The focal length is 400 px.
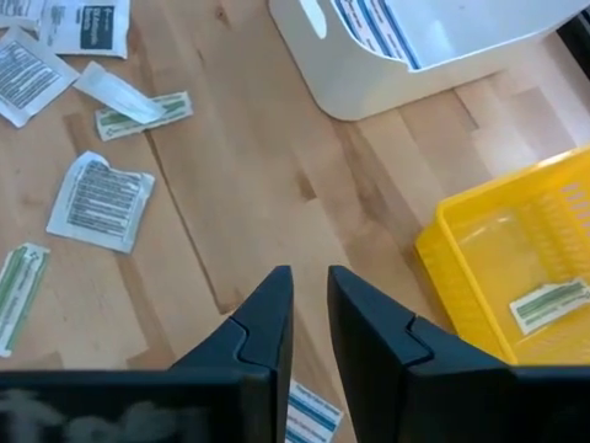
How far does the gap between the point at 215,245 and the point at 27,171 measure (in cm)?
12.1

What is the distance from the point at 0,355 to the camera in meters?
0.21

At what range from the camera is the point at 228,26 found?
0.29 m

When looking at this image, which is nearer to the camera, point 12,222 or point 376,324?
point 376,324

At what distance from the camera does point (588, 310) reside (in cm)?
27.4

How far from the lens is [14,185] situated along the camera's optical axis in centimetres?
23.0

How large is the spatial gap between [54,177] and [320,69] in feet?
0.58

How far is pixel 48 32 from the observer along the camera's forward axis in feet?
0.84

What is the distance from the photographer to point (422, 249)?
0.857ft

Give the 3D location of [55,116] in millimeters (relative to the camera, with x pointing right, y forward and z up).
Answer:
(-151, 246, 67)

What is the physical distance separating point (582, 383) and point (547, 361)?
0.24 metres

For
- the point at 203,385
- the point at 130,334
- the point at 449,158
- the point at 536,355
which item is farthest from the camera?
the point at 449,158

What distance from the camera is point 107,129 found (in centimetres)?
24.9

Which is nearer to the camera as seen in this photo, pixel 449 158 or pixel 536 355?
pixel 536 355

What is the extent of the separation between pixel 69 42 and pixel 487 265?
12.58 inches

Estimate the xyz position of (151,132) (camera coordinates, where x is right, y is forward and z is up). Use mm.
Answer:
(-93, 256, 58)

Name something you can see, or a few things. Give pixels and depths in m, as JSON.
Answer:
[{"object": "narrow pale green strip", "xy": [550, 302], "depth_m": 0.275}]

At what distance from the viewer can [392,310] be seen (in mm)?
78
